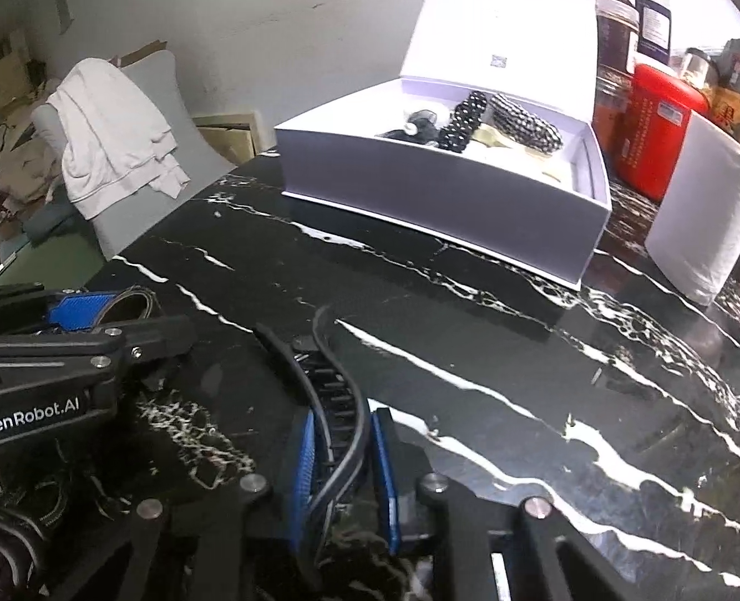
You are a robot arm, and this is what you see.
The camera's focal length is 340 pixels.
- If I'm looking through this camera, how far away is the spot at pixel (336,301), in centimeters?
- approx. 17.8 cm
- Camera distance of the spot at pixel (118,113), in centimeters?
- approx. 57.8 cm
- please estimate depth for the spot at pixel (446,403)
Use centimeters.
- approx. 13.7 cm
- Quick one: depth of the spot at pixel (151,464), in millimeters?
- approx. 114 mm
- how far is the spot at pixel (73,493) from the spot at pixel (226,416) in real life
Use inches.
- approx. 3.8 in
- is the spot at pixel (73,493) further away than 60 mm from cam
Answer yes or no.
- yes
